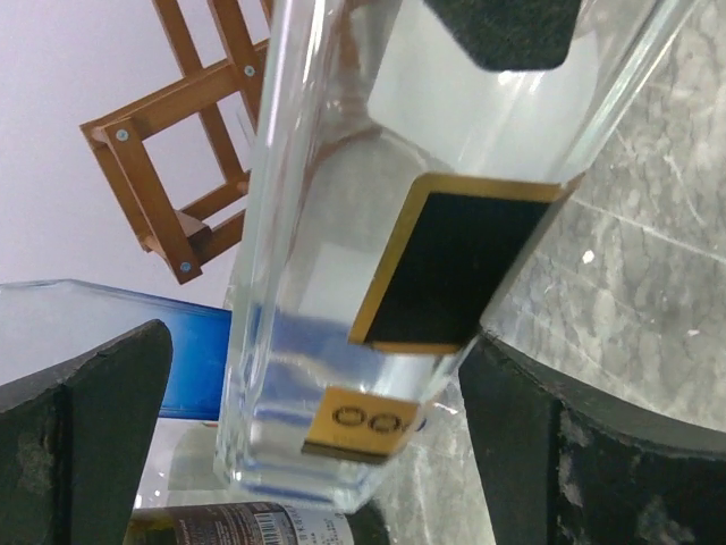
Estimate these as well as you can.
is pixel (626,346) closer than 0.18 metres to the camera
no

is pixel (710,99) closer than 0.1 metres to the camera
no

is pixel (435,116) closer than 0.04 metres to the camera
no

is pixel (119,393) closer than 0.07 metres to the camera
no

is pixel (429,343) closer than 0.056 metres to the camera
no

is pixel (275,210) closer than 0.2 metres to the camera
yes

